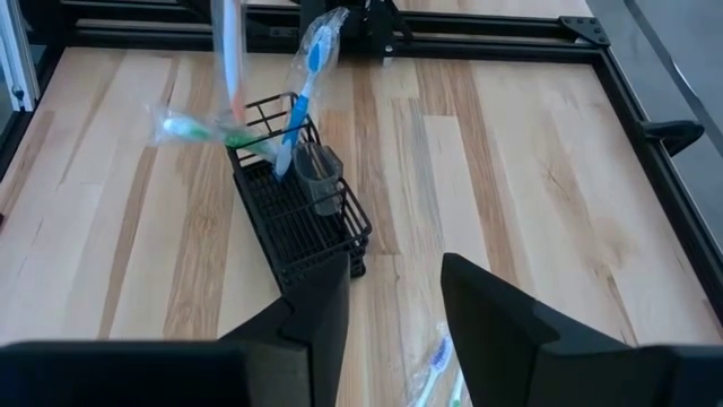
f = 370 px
The photo places the surface at 211,312 at a depth of 33 cm.
From the camera's viewpoint, the closer of the surface at 23,86 and the surface at 603,105 is the surface at 23,86.
The actual distance between the surface at 603,105 and the surface at 235,184 is close to 49 cm.
The camera is separated from the surface at 447,161 by 43 cm.
As the crow flies, the surface at 447,161 to the surface at 77,321 is 40 cm.
In camera coordinates, the surface at 235,184 has a depth of 38 cm.
